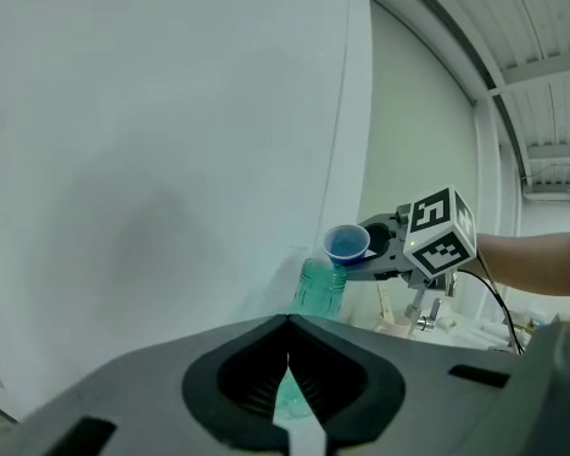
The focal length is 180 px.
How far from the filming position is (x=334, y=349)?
0.223 ft

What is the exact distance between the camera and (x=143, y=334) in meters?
0.264

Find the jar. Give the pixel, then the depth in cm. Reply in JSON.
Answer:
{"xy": [322, 287], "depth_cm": 22.5}

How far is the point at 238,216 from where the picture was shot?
1.016 ft

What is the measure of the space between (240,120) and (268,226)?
0.199 m

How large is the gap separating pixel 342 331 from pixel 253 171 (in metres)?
0.286

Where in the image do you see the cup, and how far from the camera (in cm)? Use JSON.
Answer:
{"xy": [346, 243], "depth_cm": 30.2}

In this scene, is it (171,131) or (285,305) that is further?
(285,305)

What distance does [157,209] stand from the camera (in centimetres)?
26.4

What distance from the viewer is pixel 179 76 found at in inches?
9.77

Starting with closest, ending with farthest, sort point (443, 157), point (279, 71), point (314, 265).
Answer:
1. point (314, 265)
2. point (279, 71)
3. point (443, 157)

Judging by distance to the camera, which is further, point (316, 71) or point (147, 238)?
point (316, 71)

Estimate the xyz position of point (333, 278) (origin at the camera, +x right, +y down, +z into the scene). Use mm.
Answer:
(62, 65, 227)

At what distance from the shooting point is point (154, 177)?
0.257 metres

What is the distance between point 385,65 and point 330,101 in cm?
70.5

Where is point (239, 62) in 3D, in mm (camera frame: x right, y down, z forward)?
(-89, -322, 280)

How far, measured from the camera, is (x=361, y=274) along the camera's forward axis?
252 millimetres

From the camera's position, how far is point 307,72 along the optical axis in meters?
0.328

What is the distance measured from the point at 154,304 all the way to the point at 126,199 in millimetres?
185
